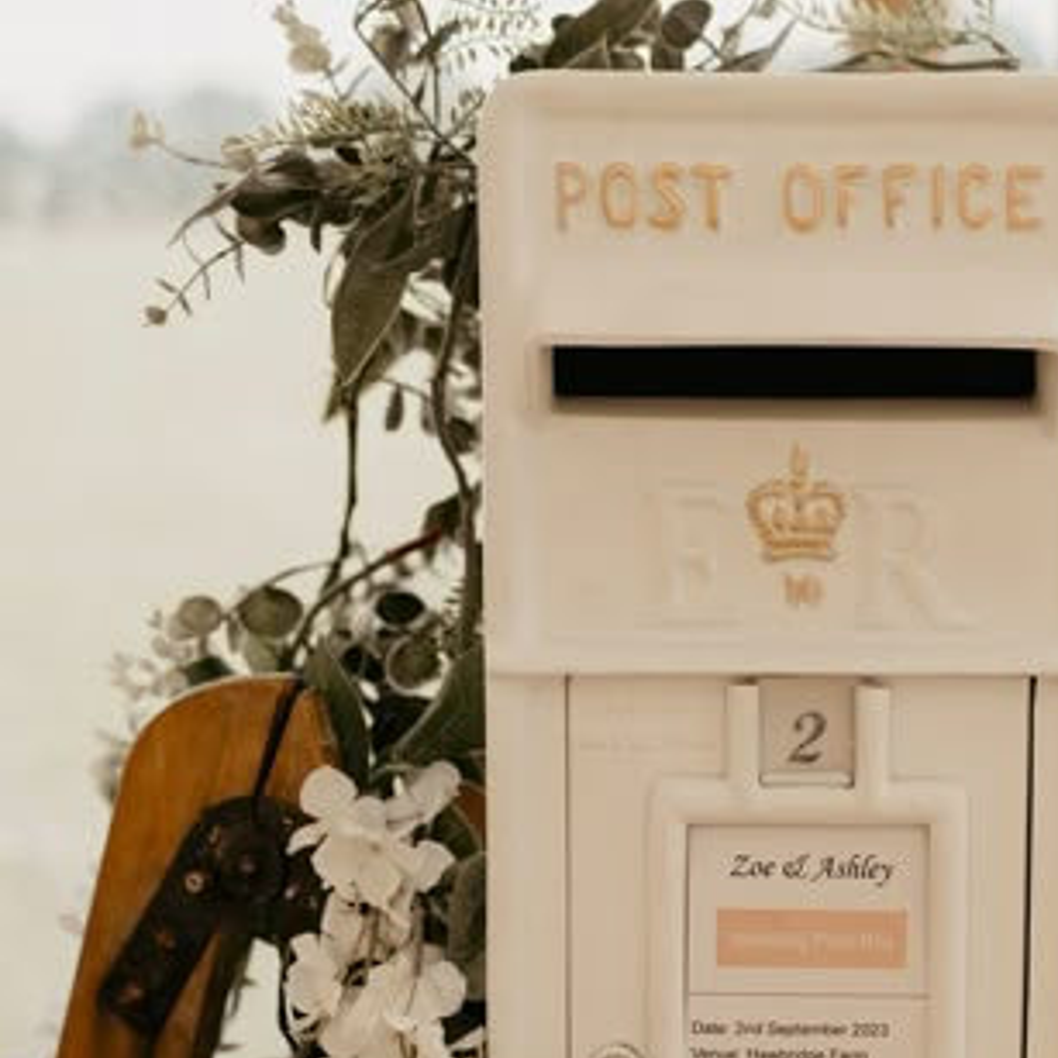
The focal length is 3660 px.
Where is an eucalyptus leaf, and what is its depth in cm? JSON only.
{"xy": [370, 291], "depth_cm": 153.5}
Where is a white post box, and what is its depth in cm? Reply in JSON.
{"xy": [794, 797], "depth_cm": 141.3}
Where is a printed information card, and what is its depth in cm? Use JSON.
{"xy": [808, 1049], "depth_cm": 142.9}
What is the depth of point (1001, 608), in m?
1.40
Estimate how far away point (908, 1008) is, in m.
1.43
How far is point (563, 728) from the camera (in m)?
1.41
